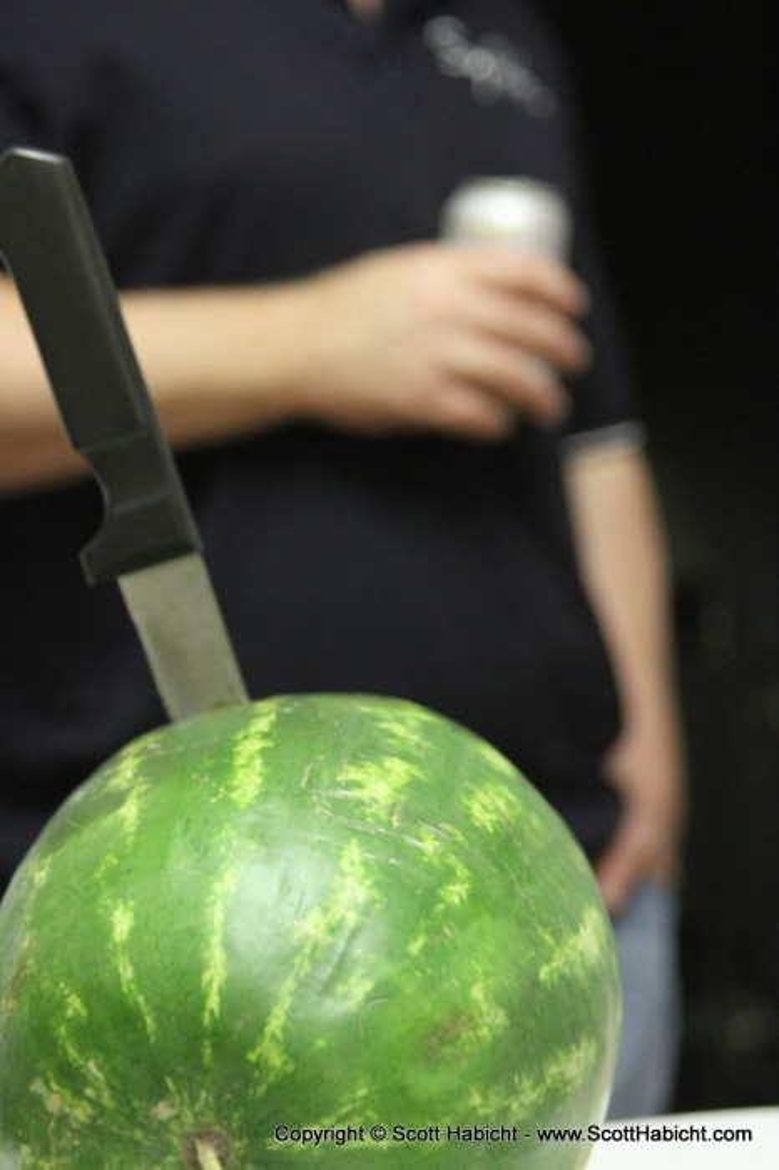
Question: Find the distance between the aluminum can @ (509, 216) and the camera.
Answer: Close to 124 cm.

